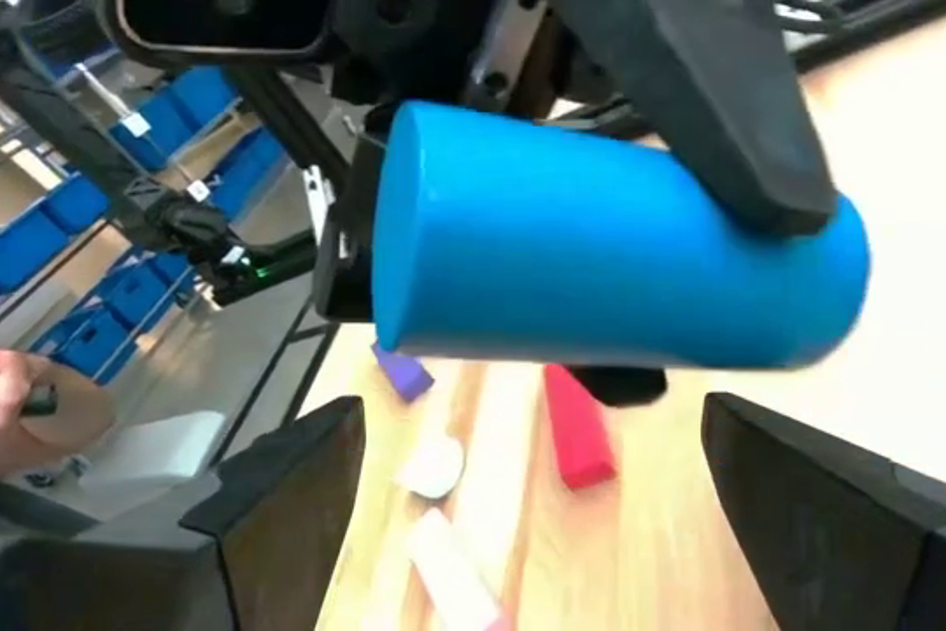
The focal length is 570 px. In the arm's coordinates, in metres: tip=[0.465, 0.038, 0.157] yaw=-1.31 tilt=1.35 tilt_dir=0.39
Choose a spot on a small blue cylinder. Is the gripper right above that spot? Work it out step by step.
Small blue cylinder: pixel (564, 255)
Going straight down, the gripper lands: below the image
Error right in the image ≈ 0.024 m
Error up in the image ≈ -0.026 m, ignoring height (the point only appears above the landing spot because of the viewpoint)
Image right, in the arm's axes = (cos(yaw), sin(yaw)) = (cos(-1.31), sin(-1.31)) = (0.258, -0.966)
Image up, in the arm's axes = (-sin(yaw), cos(yaw)) = (0.966, 0.258)
Move = error right × image right + error up × image up = 0.024 × (0.258, -0.966) + (-0.026) × (0.966, 0.258) = (-0.019, -0.030) m
Target = tip + move = (0.465, 0.038) + (-0.019, -0.030) = (0.446, 0.008) m
Length of the move = √((-0.019)² + (-0.030)²) = 0.036 m
Lined up (within 0.02 m)? 0.036 ≥ 0.02, so no
